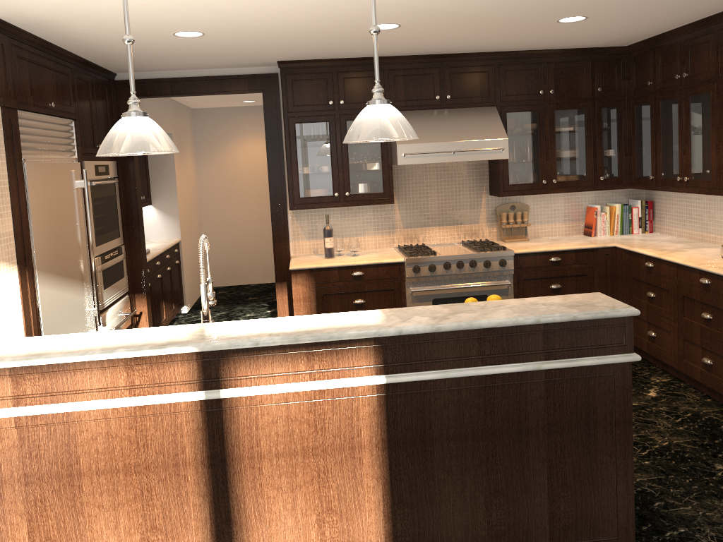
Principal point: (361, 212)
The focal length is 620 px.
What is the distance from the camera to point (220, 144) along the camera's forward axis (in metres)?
8.96

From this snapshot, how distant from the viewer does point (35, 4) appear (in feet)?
10.1

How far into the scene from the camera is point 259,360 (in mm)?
2352

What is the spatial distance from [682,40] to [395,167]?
249 centimetres

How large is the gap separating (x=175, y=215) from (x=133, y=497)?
5.39 meters

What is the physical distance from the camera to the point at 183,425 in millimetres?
2344

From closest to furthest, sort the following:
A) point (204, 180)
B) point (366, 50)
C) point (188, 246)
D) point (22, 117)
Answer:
point (22, 117), point (366, 50), point (188, 246), point (204, 180)

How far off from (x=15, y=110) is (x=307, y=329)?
7.40ft

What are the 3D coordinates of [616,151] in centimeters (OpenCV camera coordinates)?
(227, -54, 554)

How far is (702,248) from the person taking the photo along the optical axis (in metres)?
4.79

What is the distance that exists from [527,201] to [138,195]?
353 cm

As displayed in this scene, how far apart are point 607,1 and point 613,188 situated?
227cm

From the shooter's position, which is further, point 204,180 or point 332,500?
point 204,180

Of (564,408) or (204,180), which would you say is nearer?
(564,408)

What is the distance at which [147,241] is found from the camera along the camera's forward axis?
24.5 ft

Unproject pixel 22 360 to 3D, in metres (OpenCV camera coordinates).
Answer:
(-1.22, 0.53, 2.25)

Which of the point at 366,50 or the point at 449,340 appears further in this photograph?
the point at 366,50

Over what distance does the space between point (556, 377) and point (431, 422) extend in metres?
0.52

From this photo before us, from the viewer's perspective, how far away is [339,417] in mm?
2397

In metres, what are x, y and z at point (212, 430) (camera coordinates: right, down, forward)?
(-0.56, 0.83, 2.36)

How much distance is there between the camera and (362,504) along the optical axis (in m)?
2.43

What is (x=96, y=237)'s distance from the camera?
4.62m

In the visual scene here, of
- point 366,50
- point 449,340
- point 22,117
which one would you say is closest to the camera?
point 449,340
